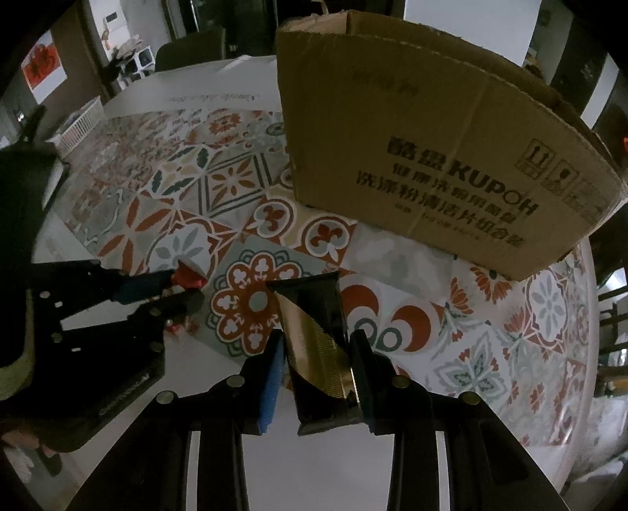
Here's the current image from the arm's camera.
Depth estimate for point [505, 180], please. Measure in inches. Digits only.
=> 3.9
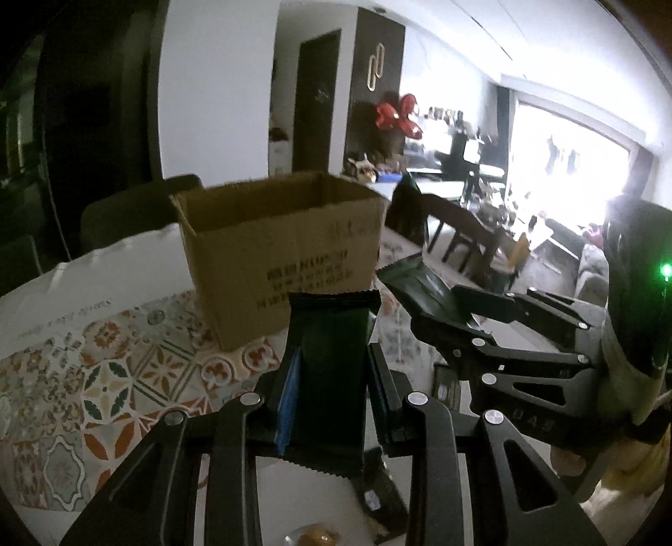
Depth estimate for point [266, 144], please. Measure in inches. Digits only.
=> 49.5
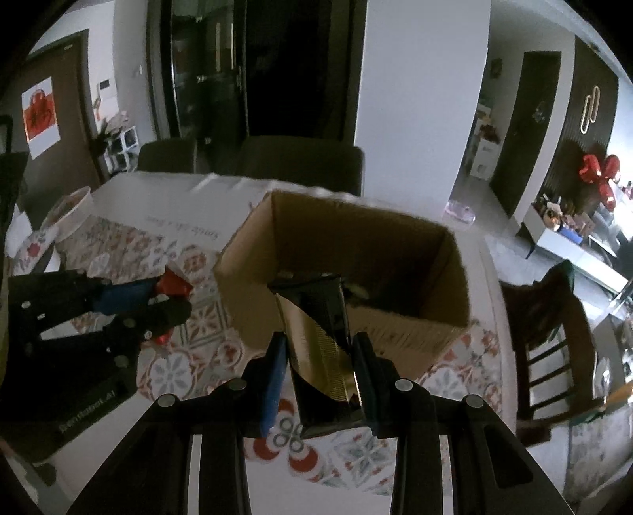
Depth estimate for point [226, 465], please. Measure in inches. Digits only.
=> 1.7
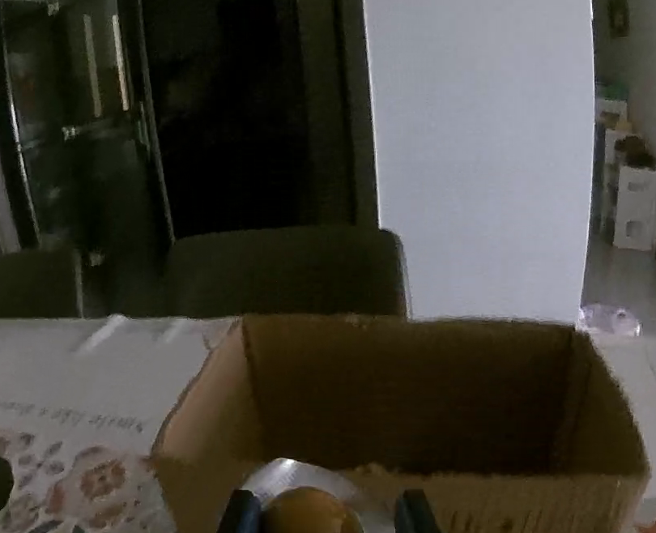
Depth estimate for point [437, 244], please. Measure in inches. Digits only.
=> 54.7
